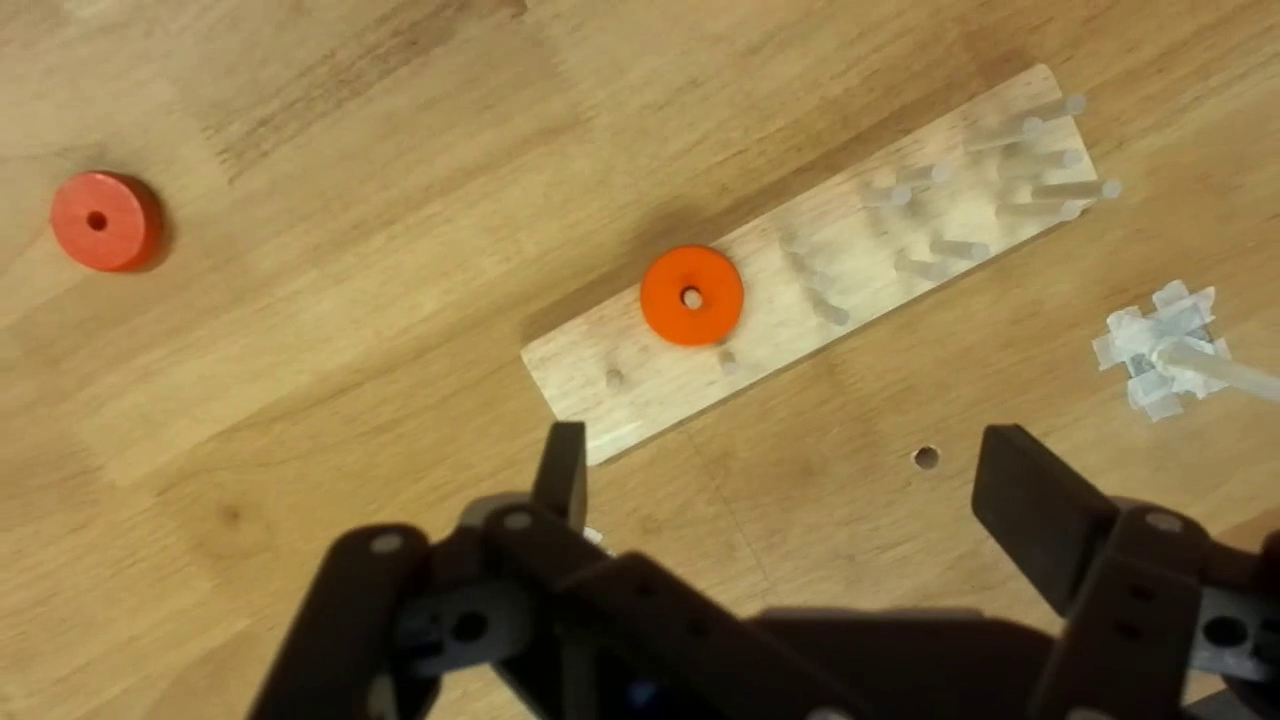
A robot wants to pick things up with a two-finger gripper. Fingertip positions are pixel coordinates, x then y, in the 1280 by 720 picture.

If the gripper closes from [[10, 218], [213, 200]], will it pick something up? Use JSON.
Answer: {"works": true}

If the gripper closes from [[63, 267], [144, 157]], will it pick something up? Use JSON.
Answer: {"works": true}

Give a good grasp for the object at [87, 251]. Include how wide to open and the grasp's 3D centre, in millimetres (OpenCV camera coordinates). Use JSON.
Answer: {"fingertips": [[106, 138], [123, 299]], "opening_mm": 60, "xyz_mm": [-199, -54, 278]}

